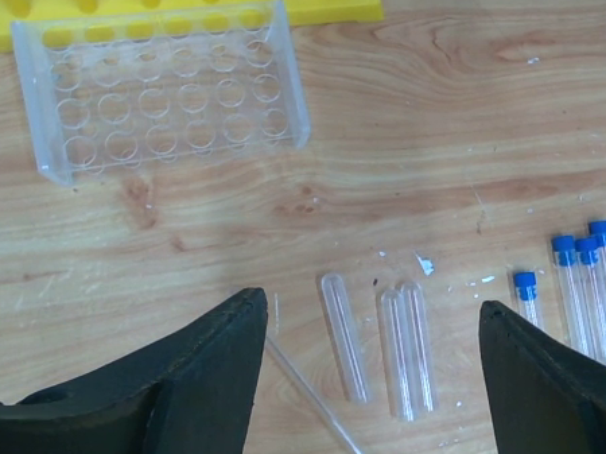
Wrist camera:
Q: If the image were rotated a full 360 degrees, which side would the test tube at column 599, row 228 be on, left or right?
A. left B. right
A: B.
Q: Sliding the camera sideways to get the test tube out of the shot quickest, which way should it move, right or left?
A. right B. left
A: B.
